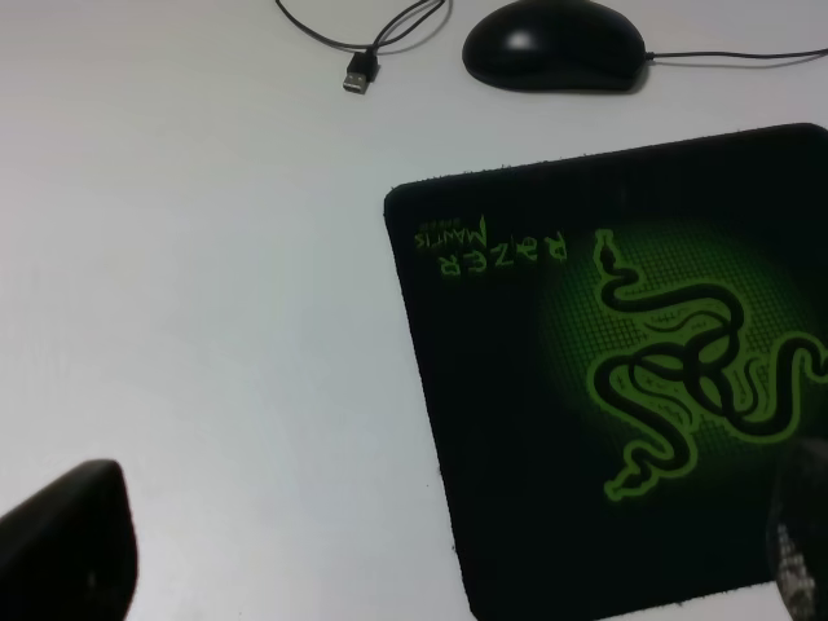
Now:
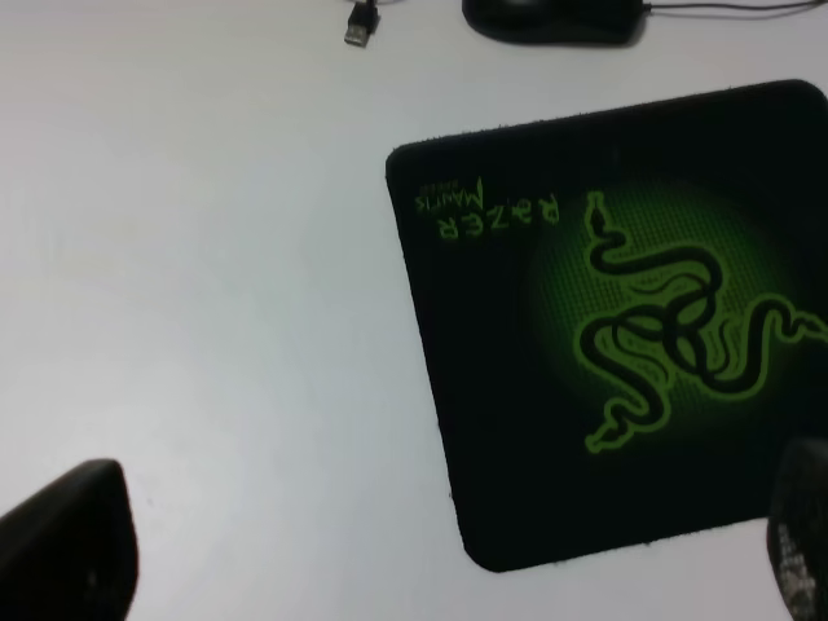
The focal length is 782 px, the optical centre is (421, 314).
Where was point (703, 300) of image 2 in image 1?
[725, 339]
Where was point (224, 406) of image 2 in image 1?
[203, 450]
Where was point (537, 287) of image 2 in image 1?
[545, 325]
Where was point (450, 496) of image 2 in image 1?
[454, 549]
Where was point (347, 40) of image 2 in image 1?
[346, 86]
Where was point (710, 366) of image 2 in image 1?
[738, 407]
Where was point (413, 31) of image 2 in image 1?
[413, 80]
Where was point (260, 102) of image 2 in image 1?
[256, 145]
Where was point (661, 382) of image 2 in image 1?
[685, 424]
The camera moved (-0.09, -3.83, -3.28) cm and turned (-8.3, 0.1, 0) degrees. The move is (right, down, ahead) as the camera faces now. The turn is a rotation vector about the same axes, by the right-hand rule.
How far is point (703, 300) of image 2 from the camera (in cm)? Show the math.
In image 1: (725, 339)
Lens distortion: small
Without the rotation = (725, 339) rotated by (8.3, -0.1, 0) degrees = (725, 225)
Shift in y = 225 − 300 = -75 px
Pixels from centre = 225 − 314 = -89 px
Depth = (focal length × move down − pixels from centre × move ahead) / shift = (782 × (-3.83) − (-89) × (-3.28)) / (-75) = (-2995.06 − 291.92) / (-75) = -3286.98 / (-75) = 43.8 cm
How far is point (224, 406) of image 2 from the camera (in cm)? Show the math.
In image 1: (203, 450)
Lens distortion: small
Without the rotation = (203, 450) rotated by (8.3, -0.1, 0) degrees = (205, 335)
Shift in y = 335 − 406 = -71 px
Pixels from centre = 335 − 314 = 21 px
Depth = (focal length × move down − pixels from centre × move ahead) / shift = (782 × (-3.83) − 21 × (-3.28)) / (-71) = (-2995.06 − (-68.88)) / (-71) = -2926.18 / (-71) = 41.2 cm
